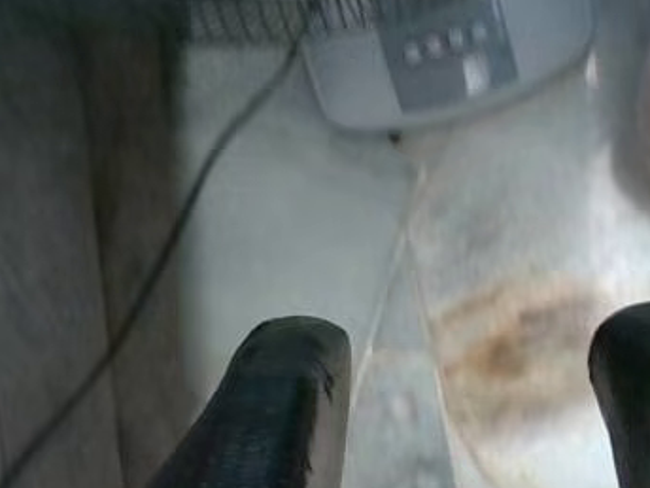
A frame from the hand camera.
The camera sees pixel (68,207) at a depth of 17.7 inches.
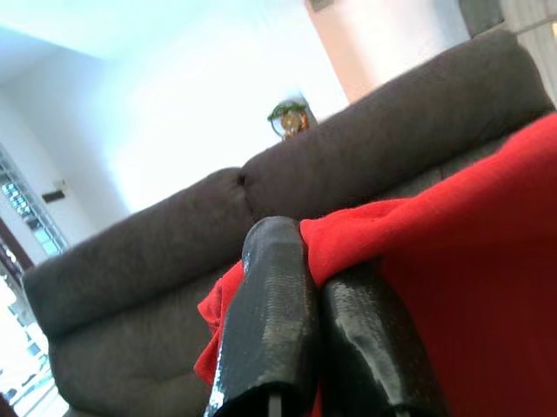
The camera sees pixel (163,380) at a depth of 33.2 inches.
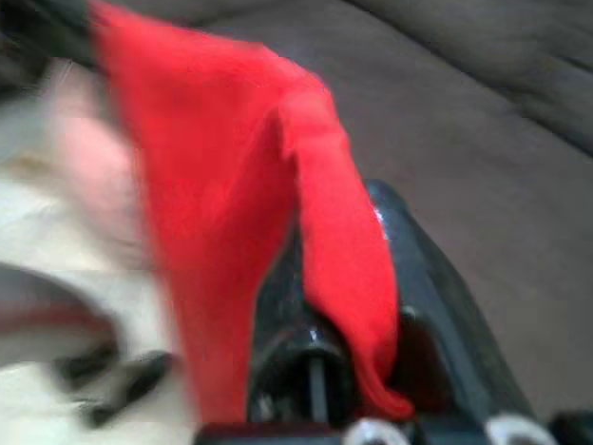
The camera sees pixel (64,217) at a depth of 33.7 inches.
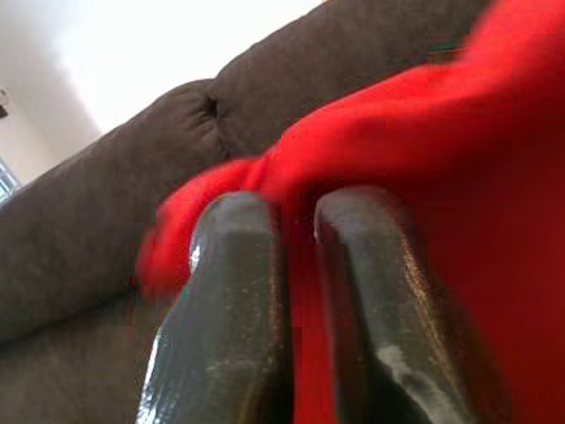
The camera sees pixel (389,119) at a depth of 3.6 inches.
